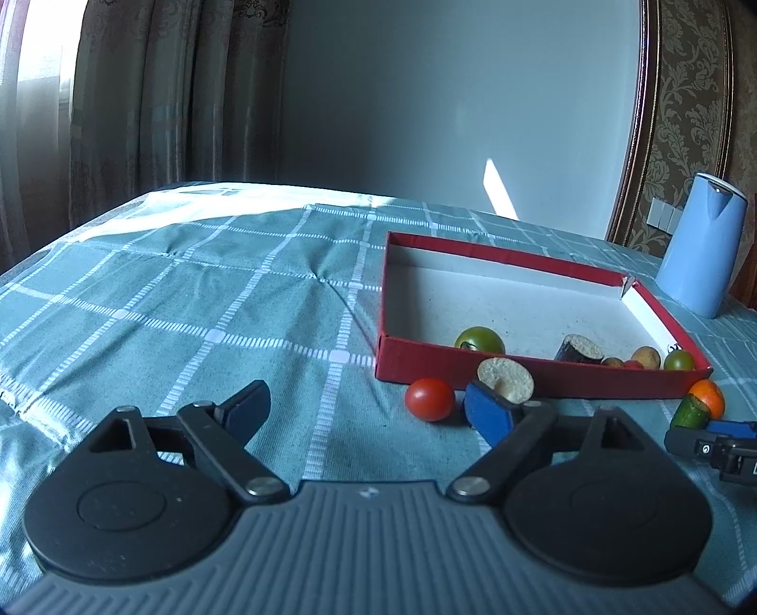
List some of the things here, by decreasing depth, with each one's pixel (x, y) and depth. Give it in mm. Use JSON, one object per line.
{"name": "white wall switch", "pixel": [656, 205], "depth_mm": 786}
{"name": "white wall switch", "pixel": [666, 214], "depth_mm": 783}
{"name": "gray curtain", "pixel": [165, 92], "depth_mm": 630}
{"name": "red cardboard box", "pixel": [434, 289], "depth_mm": 321}
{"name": "brown potato", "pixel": [649, 357], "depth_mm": 223}
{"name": "green tomato", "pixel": [479, 338], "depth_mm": 210}
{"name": "eggplant piece", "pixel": [574, 348], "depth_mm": 205}
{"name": "red tomato", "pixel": [428, 399], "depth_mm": 177}

